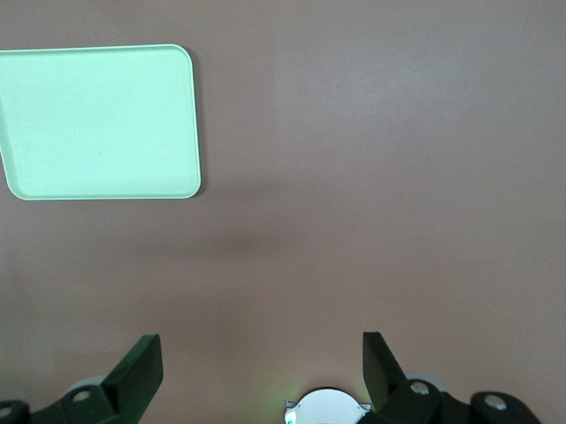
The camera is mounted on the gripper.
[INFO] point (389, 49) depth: 555 mm.
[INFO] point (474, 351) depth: 673 mm.
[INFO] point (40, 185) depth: 653 mm.
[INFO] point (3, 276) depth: 709 mm.
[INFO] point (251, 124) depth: 600 mm.
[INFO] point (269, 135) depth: 603 mm.
